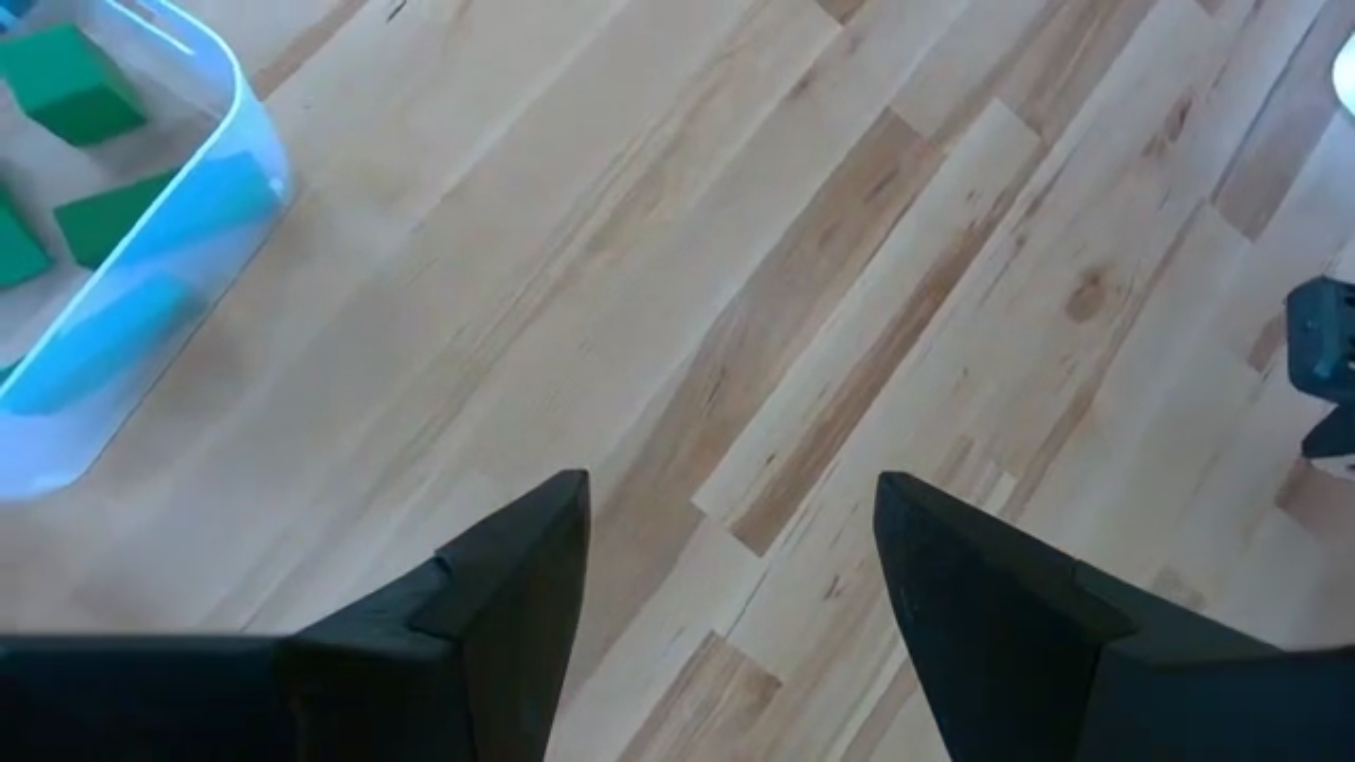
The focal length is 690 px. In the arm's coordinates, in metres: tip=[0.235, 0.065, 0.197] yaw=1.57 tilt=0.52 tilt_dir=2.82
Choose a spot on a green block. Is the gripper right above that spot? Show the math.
Green block: at (68, 83)
Where the gripper would land: (625, 492)
Offset right in the picture ≈ -0.223 m
Offset up in the picture ≈ 0.160 m
Picture right, in the arm's axes = (cos(yaw), sin(yaw)) = (cos(1.57), sin(1.57)) = (0.001, 1.000)
Picture up, in the arm's axes = (-sin(yaw), cos(yaw)) = (-1.000, 0.001)
Move = offset right × picture right + offset up × picture up = -0.223 × (0.001, 1.000) + 0.160 × (-1.000, 0.001) = (-0.160, -0.223) m
Goal = tip + move = (0.235, 0.065) + (-0.160, -0.223) = (0.075, -0.158) m
Length of the move = √((-0.160)² + (-0.223)²) = 0.274 m
Lined up (within 0.02 m)? 0.274 ≥ 0.02, so no
